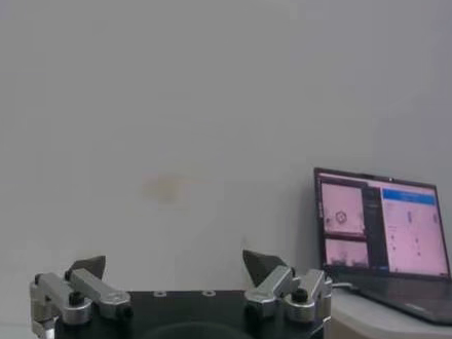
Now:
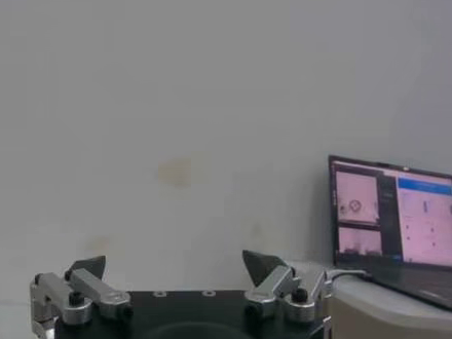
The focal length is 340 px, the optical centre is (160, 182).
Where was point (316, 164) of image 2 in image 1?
[302, 177]
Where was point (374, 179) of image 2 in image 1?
[359, 190]
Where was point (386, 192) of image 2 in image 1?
[371, 203]
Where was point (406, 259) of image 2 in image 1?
[392, 270]
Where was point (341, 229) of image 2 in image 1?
[328, 241]
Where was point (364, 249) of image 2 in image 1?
[350, 260]
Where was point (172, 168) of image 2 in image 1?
[159, 183]
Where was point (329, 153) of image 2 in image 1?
[314, 166]
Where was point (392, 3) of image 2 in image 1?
[372, 19]
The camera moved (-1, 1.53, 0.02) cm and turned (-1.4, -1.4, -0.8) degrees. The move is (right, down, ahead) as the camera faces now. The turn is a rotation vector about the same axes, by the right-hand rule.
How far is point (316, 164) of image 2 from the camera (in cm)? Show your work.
Match in image 1: (302, 177)
Lens distortion: small
Without the rotation = (302, 177) rotated by (1.4, 1.4, 0.8) degrees = (312, 171)
Shift in y = 171 - 164 = 7 px, too small to triangulate
Estimated depth ≈ 82.8 cm
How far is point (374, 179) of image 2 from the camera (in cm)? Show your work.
Match in image 1: (359, 190)
Lens distortion: small
Without the rotation = (359, 190) rotated by (1.4, 1.4, 0.8) degrees = (370, 185)
Shift in y = 185 - 179 = 6 px, too small to triangulate
Estimated depth ≈ 81.0 cm
